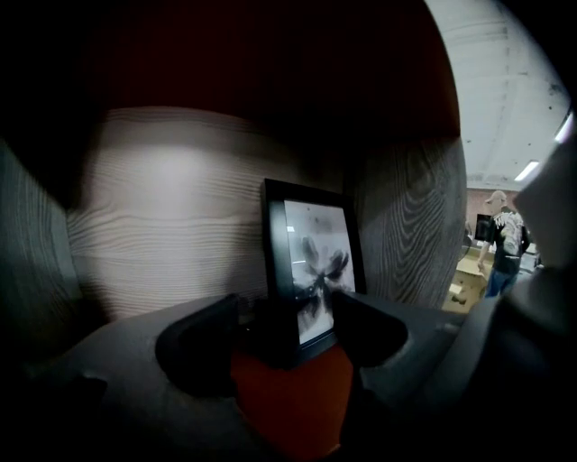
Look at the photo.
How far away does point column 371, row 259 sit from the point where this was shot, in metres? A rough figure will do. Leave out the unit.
0.14

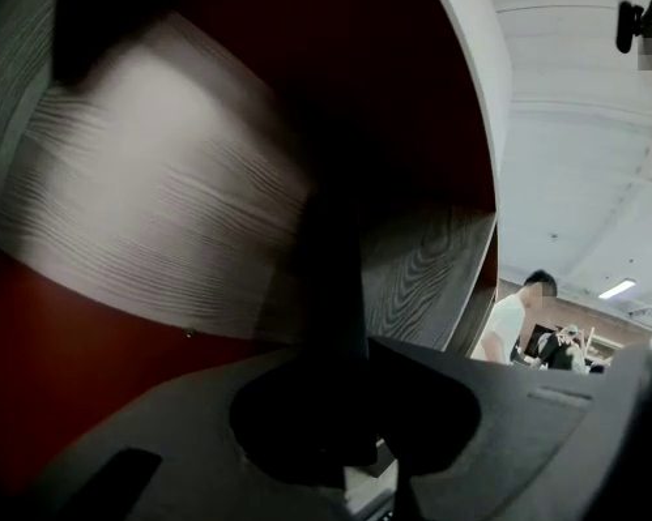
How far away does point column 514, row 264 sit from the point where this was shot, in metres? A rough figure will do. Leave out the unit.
3.48

